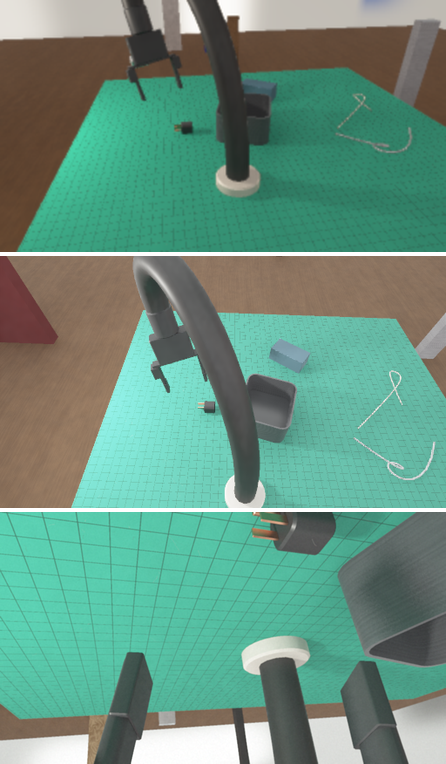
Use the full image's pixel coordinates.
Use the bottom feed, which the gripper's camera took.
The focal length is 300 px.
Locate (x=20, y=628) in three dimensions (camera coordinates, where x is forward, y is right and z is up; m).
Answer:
(0.291, -0.193, 0.008)

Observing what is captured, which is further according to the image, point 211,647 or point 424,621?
point 211,647

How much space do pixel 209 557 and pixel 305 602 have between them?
127 mm

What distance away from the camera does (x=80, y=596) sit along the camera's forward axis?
256 mm

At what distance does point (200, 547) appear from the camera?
221 millimetres

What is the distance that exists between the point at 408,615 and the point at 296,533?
3.98 inches

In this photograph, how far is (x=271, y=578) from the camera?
0.266 m

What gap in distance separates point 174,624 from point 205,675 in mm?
177

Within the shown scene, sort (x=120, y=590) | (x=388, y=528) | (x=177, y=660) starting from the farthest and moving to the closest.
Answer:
(x=177, y=660)
(x=120, y=590)
(x=388, y=528)

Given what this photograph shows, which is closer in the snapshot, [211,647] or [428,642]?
[428,642]

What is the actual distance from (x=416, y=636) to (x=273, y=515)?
0.752 feet

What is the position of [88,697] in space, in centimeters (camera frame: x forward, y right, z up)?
(50.3, -22.2, -9.8)

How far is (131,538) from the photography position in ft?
0.673

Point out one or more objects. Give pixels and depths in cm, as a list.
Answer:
- charger [297,530]: 17.7 cm

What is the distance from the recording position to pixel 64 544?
0.667 feet

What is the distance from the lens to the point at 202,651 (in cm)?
38.9

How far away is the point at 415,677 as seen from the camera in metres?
0.656

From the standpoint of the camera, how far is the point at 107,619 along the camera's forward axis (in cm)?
29.4
